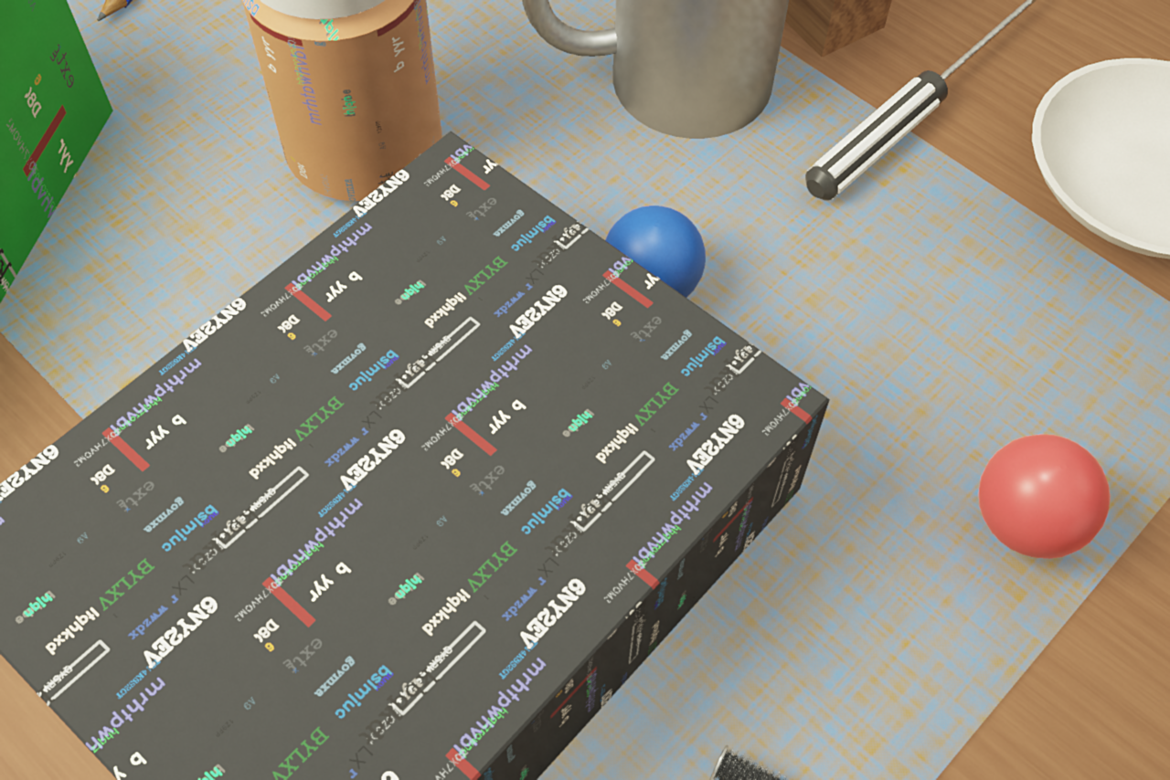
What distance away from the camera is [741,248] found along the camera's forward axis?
19.50 inches

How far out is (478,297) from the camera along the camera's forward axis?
0.41 metres

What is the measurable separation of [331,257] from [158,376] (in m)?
0.07

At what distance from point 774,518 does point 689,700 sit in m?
0.07

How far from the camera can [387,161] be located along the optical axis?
1.585 feet

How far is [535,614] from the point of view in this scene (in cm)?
35.4

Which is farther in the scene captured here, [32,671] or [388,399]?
[388,399]

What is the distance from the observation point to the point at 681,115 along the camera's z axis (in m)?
0.51

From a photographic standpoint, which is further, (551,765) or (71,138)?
(71,138)

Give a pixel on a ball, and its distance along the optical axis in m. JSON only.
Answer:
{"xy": [1044, 496], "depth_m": 0.401}

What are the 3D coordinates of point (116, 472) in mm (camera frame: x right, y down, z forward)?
(-134, 24, 375)

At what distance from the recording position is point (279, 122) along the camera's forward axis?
0.48m

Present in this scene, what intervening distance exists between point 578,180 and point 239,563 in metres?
0.22

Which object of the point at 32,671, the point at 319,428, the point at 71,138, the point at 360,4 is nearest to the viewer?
the point at 32,671

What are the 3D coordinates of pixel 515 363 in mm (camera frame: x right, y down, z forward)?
(-21, -8, 396)

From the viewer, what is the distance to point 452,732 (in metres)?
0.34

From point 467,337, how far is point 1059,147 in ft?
0.85

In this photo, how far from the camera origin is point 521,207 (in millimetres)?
427
